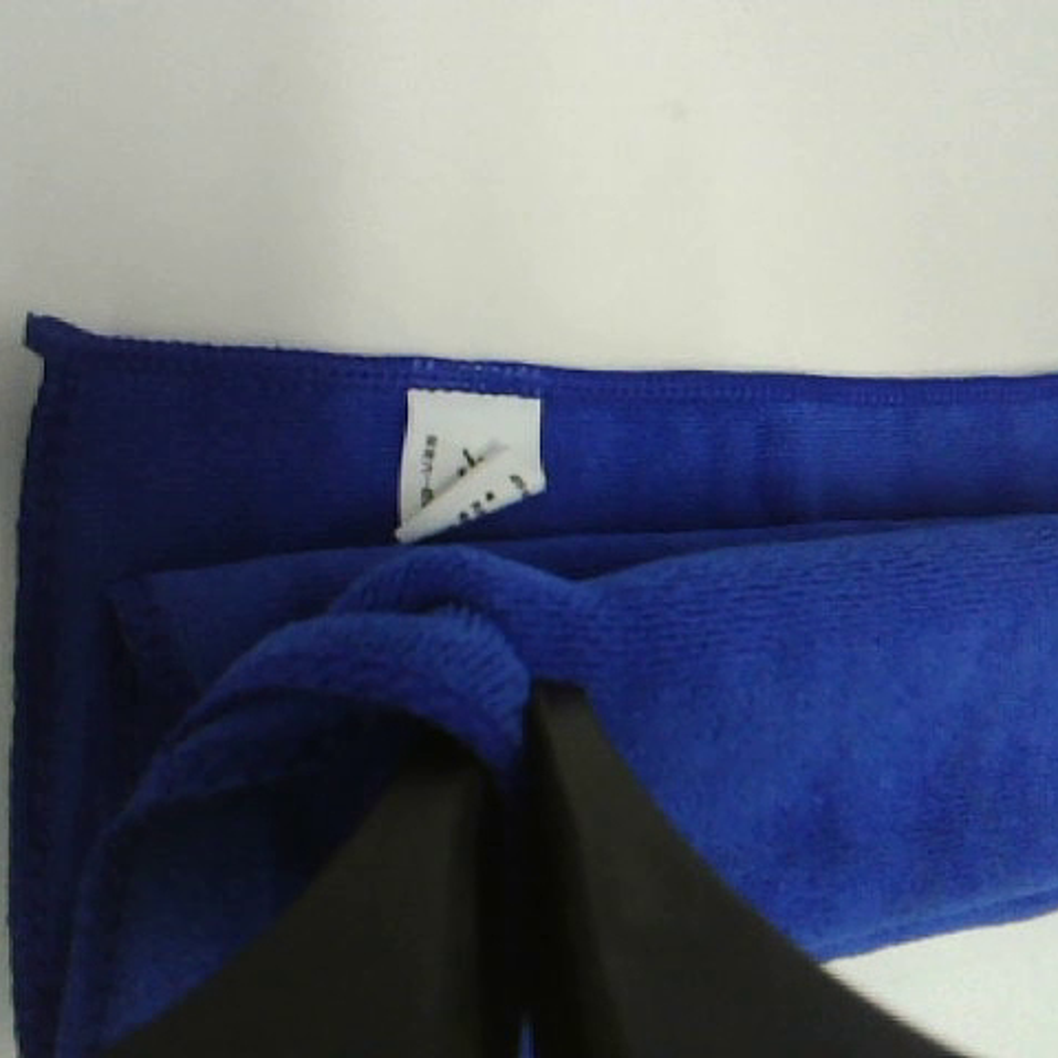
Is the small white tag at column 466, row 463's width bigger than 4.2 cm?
No.

